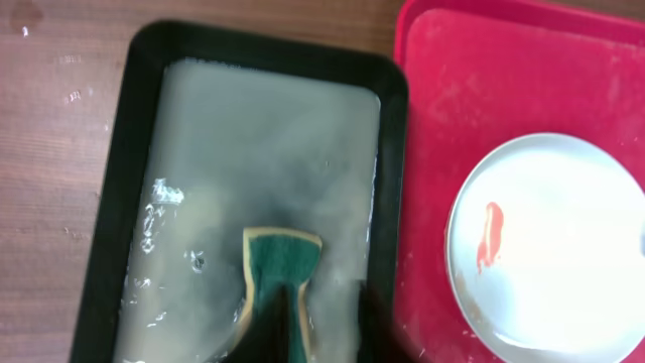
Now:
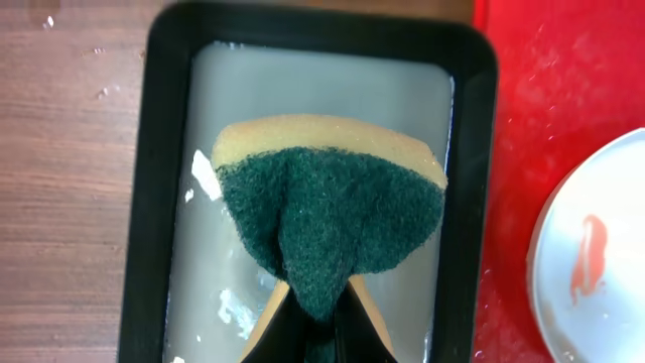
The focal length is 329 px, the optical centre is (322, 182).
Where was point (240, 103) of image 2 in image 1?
[204, 109]
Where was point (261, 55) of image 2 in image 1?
[224, 72]
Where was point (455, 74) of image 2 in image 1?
[380, 95]
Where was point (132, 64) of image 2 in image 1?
[107, 71]
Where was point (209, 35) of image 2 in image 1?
[181, 51]
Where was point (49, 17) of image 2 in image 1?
[25, 26]
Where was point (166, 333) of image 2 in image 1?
[121, 315]
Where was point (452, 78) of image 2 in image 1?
[378, 98]
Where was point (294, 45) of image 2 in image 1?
[253, 66]
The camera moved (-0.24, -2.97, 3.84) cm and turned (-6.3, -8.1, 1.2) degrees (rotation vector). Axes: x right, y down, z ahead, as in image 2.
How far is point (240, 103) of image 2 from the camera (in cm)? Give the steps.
Same point in image 1: (204, 109)
Lens distortion: small
Corrected for the turn = (204, 109) rotated by (6.3, 8.1, -1.2) degrees = (250, 76)
Shift in y = 76 − 103 = -27 px
Pixels from centre = 76 − 182 = -106 px
Depth = (focal length × move down − pixels from centre × move ahead) / shift = (329 × (-2.97) − (-106) × 3.84) / (-27) = (-977.13 − (-407.04)) / (-27) = -570.09 / (-27) = 21.1 cm
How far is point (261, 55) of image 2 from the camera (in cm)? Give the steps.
Same point in image 1: (224, 72)
Lens distortion: small
Corrected for the turn = (224, 72) rotated by (6.3, 8.1, -1.2) degrees = (267, 36)
Shift in y = 36 − 55 = -19 px
Pixels from centre = 36 − 182 = -146 px
Depth = (focal length × move down − pixels from centre × move ahead) / shift = (329 × (-2.97) − (-146) × 3.84) / (-19) = (-977.13 − (-560.64)) / (-19) = -416.49 / (-19) = 21.9 cm
